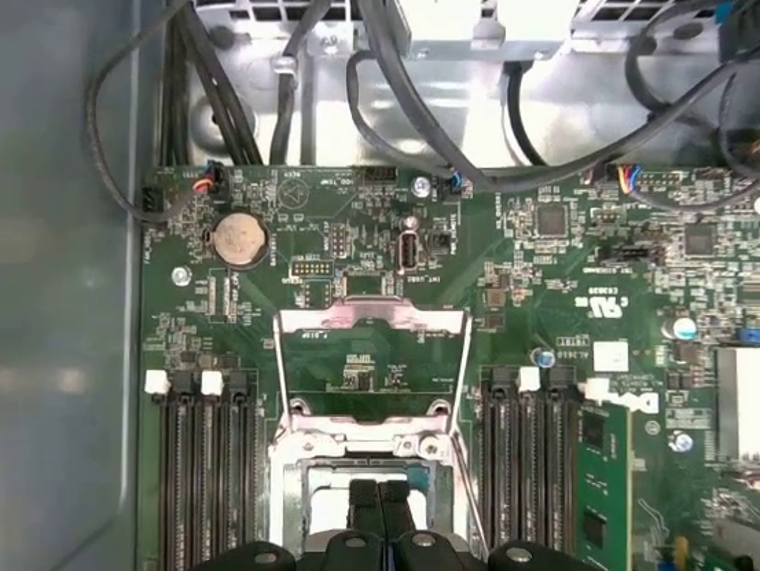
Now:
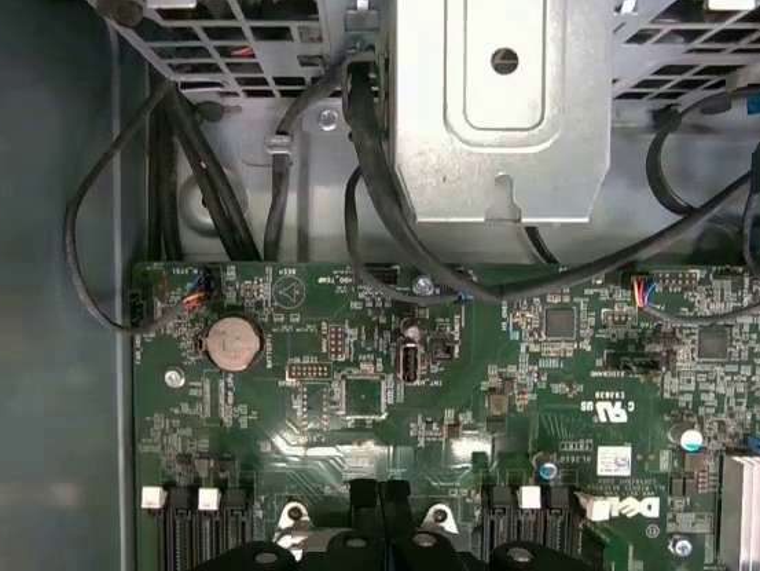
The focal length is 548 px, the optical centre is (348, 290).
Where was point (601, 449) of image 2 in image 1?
[597, 344]
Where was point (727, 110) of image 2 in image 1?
[699, 34]
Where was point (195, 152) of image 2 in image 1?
[207, 68]
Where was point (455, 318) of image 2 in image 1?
[451, 217]
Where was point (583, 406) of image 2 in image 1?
[577, 302]
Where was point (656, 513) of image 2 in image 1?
[655, 409]
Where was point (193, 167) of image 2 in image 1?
[204, 84]
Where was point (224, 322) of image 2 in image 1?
[231, 218]
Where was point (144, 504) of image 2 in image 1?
[148, 391]
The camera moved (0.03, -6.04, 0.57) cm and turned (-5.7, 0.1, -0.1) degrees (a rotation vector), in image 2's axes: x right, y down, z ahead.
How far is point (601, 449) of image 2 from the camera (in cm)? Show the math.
Same point in image 1: (597, 344)
Lens distortion: small
Corrected for the turn = (597, 344) rotated by (5.7, -0.1, 0.1) degrees = (595, 290)
Disparity in y = 290 - 449 = -159 px
Pixels from centre = 290 - 290 = 0 px
Depth = (focal length * move down - pixels from centre * move ahead) / disparity = (548 * (-6.04) - 0 * 0.57) / (-159) = (-3309.92 - 0) / (-159) = -3309.92 / (-159) = 20.8 cm
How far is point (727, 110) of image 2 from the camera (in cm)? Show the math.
Same point in image 1: (699, 34)
Lens distortion: small
Corrected for the turn = (699, 34) rotated by (5.7, -0.1, 0.1) degrees = (717, -35)
Disparity in y = -35 - 110 = -145 px
Pixels from centre = -35 - 290 = -325 px
Depth = (focal length * move down - pixels from centre * move ahead) / disparity = (548 * (-6.04) - (-325) * 0.57) / (-145) = (-3309.92 - (-185.25)) / (-145) = -3124.67 / (-145) = 21.5 cm
